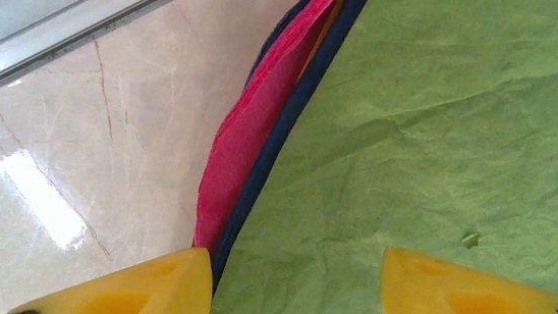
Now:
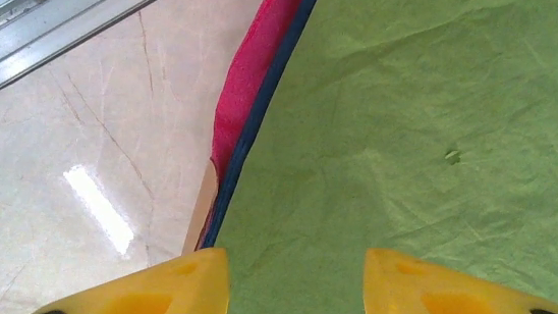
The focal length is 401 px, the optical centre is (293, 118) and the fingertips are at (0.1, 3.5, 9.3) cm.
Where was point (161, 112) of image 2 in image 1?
[122, 162]
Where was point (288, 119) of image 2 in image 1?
[288, 197]
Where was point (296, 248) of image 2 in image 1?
out of view
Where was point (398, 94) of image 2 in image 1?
[418, 170]
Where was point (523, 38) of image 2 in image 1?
out of view
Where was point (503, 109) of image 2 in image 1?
[532, 192]
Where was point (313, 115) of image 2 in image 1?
[318, 193]
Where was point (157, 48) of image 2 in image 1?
[118, 86]
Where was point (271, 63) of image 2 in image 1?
[271, 131]
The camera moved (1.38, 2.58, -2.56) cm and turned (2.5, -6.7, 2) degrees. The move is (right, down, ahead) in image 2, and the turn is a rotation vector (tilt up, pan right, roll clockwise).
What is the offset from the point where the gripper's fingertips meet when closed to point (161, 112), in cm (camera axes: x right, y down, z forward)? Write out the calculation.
Match in image 1: (122, 162)
Lens distortion: small
With the camera's turn undone = (122, 162) rotated by (-2.5, 6.7, -2) degrees = (176, 183)
Shift in y = 183 − 112 = 71 px
Pixels from centre = 183 − 118 = 65 px
Depth = (focal length × move down − pixels from centre × move ahead) / shift = (401 × 2.58 − 65 × (-2.56)) / 71 = (1034.58 − (-166.4)) / 71 = 1200.98 / 71 = 16.9 cm
Right of the camera = (x − centre x) × depth / focal length = (161 − 293) × 16.9 / 401 = -5.6 cm
Down from the camera = (y − centre y) × depth / focal length = (112 − 118) × 16.9 / 401 = -0.3 cm
From the fingertips = (right, down, depth) − fingertips = (-5.6, -0.3, 16.9) − (0.1, 3.5, 9.3) = (-5.7, -3.8, 7.6) cm
Would closing now pinch that exact spot? no
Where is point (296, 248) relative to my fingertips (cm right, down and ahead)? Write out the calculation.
Match in image 1: out of view, so can't triangulate
Depth by eye ≈ 12.8 cm
Right of the camera = (x − centre x) × depth / focal length = (296 − 293) × 12.8 / 401 = 0.1 cm
Down from the camera = (y − centre y) × depth / focal length = (248 − 118) × 12.8 / 401 = 4.1 cm
From the fingertips = (right, down, depth) − fingertips = (0.1, 4.1, 12.8) − (0.1, 3.5, 9.3) = (0.0, 0.6, 3.5) cm
Would closing now pinch that exact spot? no
